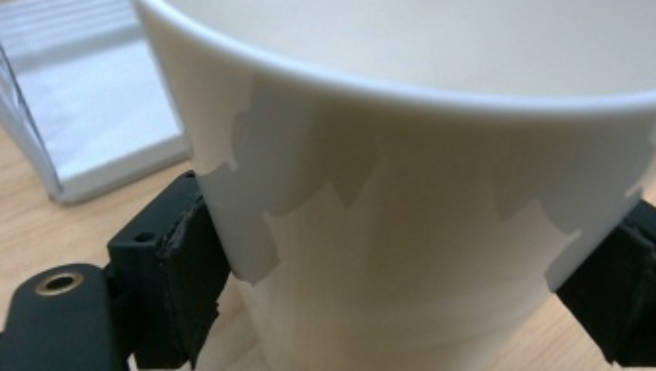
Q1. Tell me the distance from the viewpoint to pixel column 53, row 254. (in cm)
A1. 14.7 cm

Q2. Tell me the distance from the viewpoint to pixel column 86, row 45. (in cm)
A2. 21.0 cm

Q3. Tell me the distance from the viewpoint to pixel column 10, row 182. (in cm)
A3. 17.0 cm

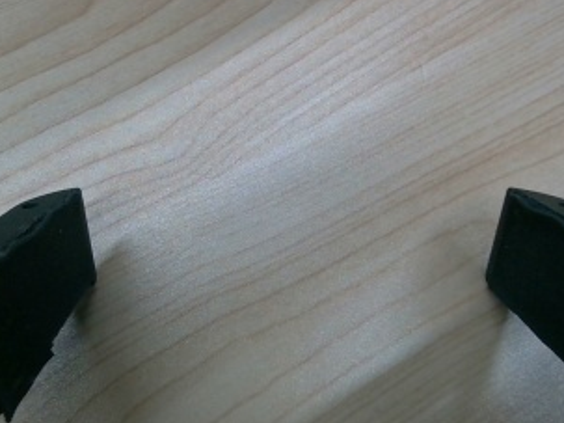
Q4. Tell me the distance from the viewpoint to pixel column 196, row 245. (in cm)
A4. 10.0 cm

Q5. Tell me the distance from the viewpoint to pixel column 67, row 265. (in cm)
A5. 7.5 cm

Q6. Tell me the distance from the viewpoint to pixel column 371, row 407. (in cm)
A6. 8.9 cm

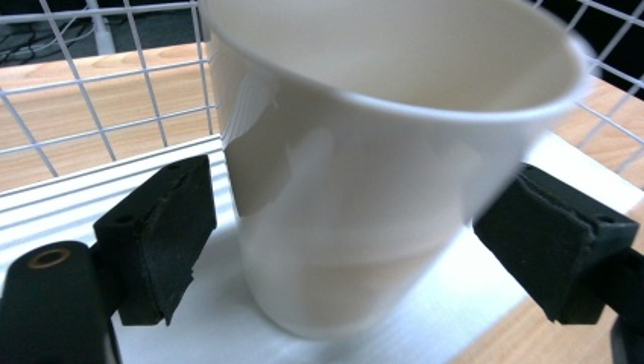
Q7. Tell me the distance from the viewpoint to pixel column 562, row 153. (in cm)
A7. 21.4 cm

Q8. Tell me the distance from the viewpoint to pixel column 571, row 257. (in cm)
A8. 6.9 cm

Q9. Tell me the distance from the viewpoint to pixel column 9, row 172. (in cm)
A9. 17.3 cm

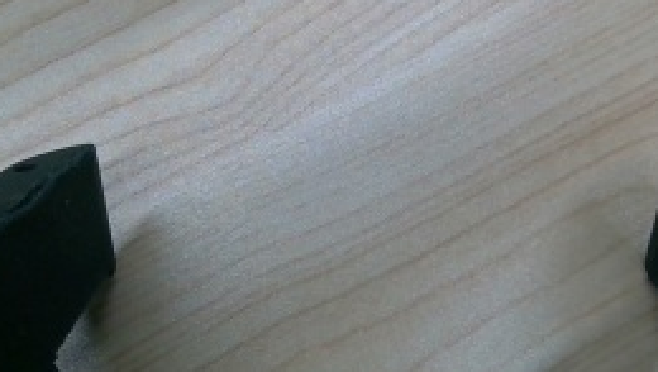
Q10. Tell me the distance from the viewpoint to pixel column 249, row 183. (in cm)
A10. 10.4 cm

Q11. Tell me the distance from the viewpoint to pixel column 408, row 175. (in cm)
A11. 10.4 cm

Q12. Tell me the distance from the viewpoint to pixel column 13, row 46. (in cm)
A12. 11.5 cm

